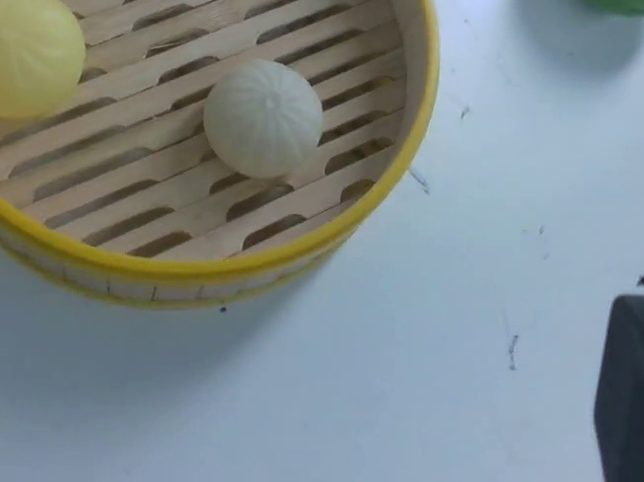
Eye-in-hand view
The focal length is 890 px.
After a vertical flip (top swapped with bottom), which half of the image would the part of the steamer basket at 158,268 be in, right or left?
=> Left.
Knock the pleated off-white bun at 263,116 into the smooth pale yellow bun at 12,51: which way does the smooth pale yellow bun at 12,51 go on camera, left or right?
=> Left.
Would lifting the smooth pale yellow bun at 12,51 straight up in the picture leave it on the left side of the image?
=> Yes.
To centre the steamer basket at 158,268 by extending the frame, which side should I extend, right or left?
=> Left.
